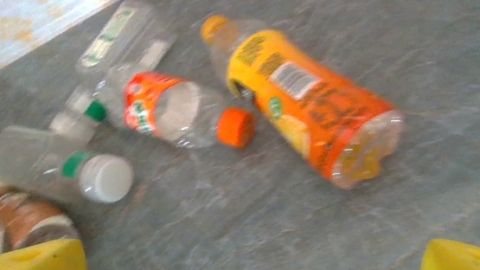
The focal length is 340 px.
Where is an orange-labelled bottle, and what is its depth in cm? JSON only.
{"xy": [305, 108], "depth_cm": 21.3}
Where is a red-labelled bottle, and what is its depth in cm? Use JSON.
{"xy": [176, 113], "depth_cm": 28.0}
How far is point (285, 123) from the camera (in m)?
0.23
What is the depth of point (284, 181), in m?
0.26
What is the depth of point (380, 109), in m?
0.19
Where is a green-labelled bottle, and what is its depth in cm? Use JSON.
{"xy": [124, 35], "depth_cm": 34.7}
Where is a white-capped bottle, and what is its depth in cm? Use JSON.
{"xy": [54, 165], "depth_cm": 30.1}
